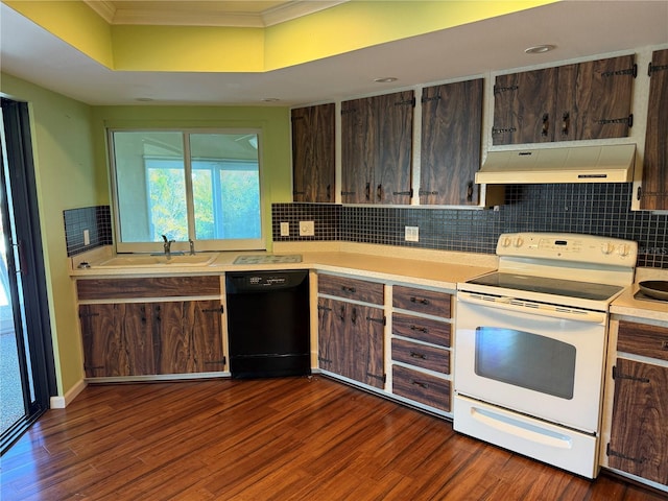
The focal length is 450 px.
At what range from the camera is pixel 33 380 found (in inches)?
112

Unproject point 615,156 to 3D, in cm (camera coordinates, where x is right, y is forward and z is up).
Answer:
(137, 220, 46)

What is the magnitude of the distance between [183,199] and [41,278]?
3.95 ft

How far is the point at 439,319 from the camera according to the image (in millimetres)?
2625

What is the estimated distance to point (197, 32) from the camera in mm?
2502

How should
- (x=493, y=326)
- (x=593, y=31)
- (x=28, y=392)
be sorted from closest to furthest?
(x=593, y=31)
(x=493, y=326)
(x=28, y=392)

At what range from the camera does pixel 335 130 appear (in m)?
3.38

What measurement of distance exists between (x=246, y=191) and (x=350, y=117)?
1.07m

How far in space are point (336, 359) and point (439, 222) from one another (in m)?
1.22

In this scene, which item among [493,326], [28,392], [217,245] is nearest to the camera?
[493,326]

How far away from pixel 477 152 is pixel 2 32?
240cm

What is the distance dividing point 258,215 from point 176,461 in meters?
1.99

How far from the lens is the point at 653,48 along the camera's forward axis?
2.09m

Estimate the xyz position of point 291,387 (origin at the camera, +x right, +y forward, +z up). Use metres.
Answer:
(-0.30, 3.18, -0.97)

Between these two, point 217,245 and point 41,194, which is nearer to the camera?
point 41,194

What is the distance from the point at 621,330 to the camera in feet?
6.67

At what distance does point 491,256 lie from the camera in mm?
2951

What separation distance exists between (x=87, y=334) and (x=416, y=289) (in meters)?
2.31

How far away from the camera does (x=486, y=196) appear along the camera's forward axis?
2.71 metres

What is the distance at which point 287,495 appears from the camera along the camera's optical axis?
82.7 inches

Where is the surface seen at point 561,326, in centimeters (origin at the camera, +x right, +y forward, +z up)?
(108, 215, -36)

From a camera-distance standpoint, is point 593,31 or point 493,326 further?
point 493,326

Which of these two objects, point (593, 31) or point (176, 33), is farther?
point (176, 33)
